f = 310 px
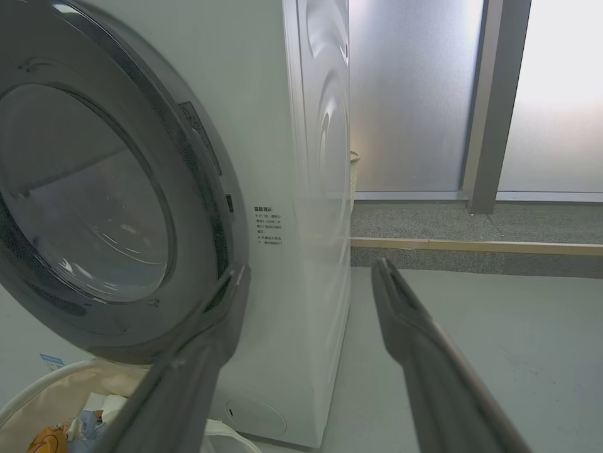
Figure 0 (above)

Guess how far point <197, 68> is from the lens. It's 296 millimetres away.
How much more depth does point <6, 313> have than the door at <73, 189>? It's 557 millimetres deeper.
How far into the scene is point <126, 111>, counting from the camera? 298 millimetres or so.
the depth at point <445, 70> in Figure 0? Roughly 1093 millimetres.
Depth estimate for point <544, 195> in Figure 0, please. 1162 millimetres.
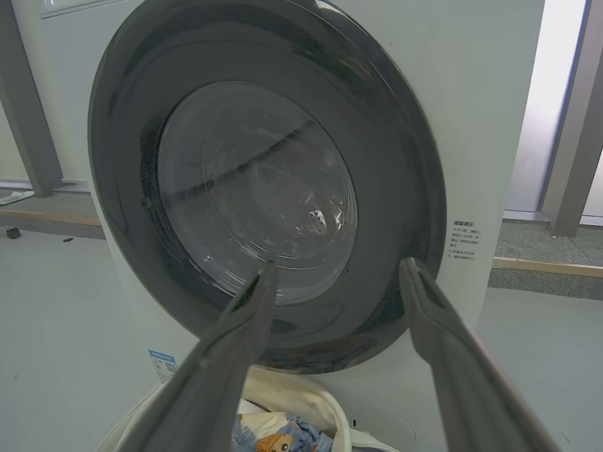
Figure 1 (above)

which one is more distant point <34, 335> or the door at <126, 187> Point <34, 335> is further.
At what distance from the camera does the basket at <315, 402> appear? It's roughly 460 millimetres from the lens.
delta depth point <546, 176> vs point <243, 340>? Looks like 1032 millimetres.
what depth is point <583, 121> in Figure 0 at 1044 millimetres.
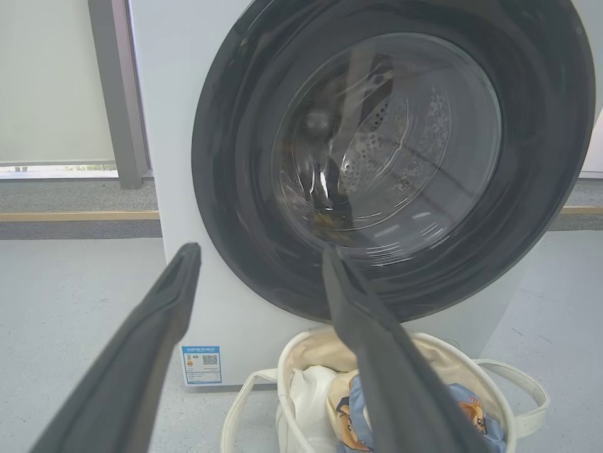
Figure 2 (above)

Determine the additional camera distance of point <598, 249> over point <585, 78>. It's 918 millimetres farther away.
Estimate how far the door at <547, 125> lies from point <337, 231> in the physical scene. It comes to 285 millimetres.
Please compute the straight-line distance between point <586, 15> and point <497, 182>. I get 211 millimetres.
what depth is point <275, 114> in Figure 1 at I'd say 372 millimetres.
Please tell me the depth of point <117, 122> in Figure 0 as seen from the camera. The camera is 319 millimetres from point <117, 122> in Figure 0.
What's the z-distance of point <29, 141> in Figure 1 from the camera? Maybe 1753 millimetres.
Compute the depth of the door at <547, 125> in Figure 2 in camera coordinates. Estimated at 384 millimetres.
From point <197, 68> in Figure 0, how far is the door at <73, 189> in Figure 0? 304 millimetres
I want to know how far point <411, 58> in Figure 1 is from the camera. Maybe 286 millimetres.
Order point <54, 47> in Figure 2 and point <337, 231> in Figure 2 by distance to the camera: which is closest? Point <337, 231> in Figure 2 is closer to the camera.
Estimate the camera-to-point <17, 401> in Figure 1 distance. The camera is 723 millimetres from point <17, 401> in Figure 1.
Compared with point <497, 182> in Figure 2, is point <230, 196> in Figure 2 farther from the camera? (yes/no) No.
